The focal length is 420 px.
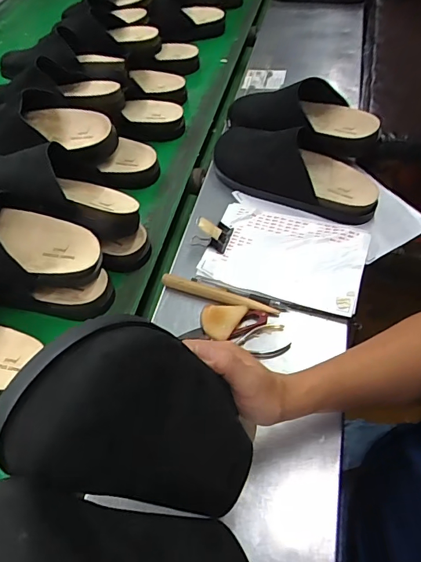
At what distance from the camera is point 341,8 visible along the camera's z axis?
3.590ft

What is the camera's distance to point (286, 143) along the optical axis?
0.66m

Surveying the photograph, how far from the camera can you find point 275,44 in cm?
96.9

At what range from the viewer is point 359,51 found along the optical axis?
948 mm

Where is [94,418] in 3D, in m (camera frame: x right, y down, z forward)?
(-0.062, 0.073, 0.226)

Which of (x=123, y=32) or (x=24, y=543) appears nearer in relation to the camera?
(x=24, y=543)

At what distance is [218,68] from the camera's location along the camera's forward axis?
980mm

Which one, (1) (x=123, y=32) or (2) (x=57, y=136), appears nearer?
(2) (x=57, y=136)

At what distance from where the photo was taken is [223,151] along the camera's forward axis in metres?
0.70

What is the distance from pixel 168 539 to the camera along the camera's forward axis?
25.4 cm

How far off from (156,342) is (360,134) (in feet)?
1.80

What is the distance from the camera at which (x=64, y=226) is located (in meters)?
0.57

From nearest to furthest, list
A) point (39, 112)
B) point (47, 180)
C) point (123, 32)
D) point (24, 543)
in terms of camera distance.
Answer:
point (24, 543), point (47, 180), point (39, 112), point (123, 32)

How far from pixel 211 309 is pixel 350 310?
174 mm

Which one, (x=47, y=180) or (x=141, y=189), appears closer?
(x=47, y=180)

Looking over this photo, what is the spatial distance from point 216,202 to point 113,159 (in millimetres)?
201

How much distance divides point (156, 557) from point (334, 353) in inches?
13.83

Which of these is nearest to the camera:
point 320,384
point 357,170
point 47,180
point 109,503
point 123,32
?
point 109,503

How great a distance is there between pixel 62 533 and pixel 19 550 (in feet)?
0.07

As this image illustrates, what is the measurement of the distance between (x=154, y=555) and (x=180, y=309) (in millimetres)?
342

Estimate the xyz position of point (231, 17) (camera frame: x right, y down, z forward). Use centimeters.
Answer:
(5.1, -65.2, 105.3)

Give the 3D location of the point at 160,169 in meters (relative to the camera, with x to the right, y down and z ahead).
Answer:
(-0.088, -0.196, 0.746)

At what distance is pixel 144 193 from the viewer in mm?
729
